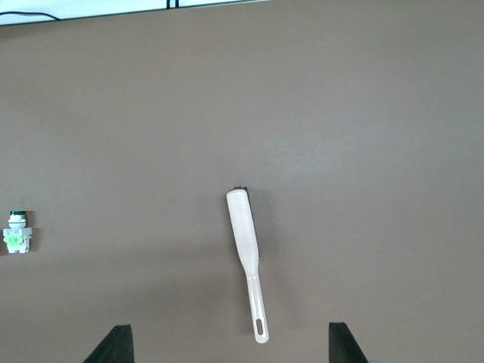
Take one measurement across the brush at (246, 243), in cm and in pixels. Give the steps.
True size ≈ 28.6 cm
Endpoints: (235, 188), (266, 343)
Size in the image = √((266 − 235)² + (343 − 188)²) = 158 px
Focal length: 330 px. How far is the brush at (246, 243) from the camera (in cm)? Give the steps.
Distance from the camera = focal length × true size / size in the image = 330 × 28.6 / 158 = 59.7 cm
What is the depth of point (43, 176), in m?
0.661
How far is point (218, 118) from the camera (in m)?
0.643
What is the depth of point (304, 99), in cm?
63.6
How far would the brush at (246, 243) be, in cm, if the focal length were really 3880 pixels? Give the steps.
Distance from the camera = focal length × true size / size in the image = 3880 × 28.6 / 158 = 702.3 cm
